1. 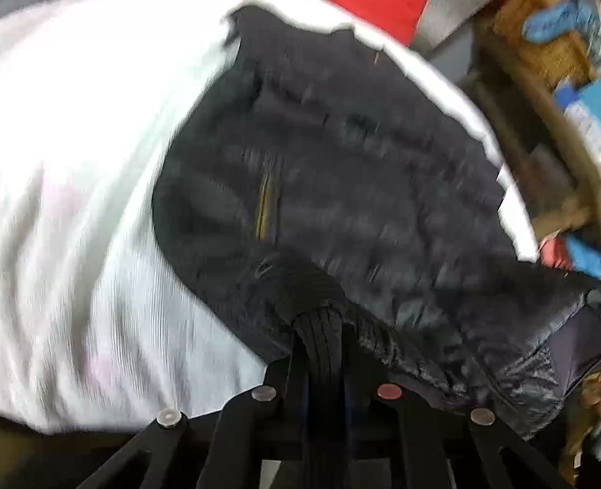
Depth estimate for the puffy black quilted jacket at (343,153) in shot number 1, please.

approx. 0.308 meters

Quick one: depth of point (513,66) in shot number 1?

approx. 0.693 meters

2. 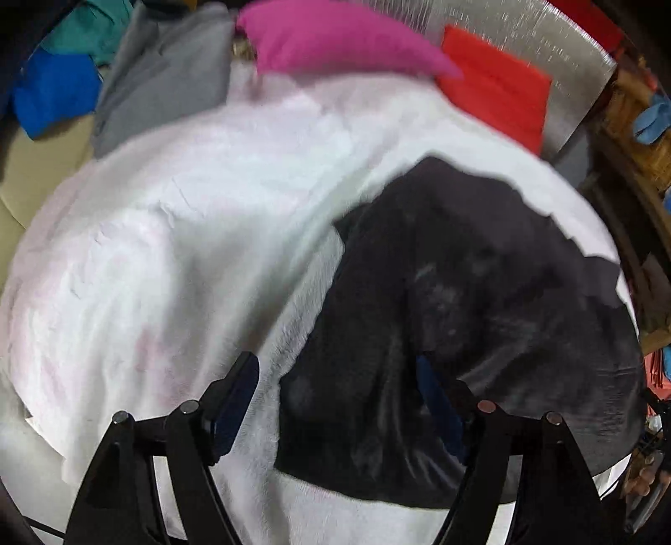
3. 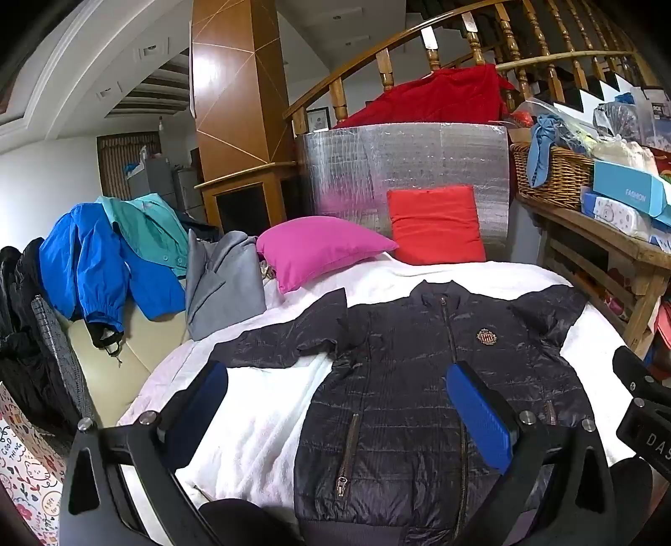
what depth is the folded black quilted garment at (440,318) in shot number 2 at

approx. 0.133 meters

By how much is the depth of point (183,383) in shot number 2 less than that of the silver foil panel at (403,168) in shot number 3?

0.942 meters

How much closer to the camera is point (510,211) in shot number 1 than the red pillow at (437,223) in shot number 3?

0.432 meters

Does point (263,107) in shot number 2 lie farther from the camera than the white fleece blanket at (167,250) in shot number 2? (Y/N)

Y

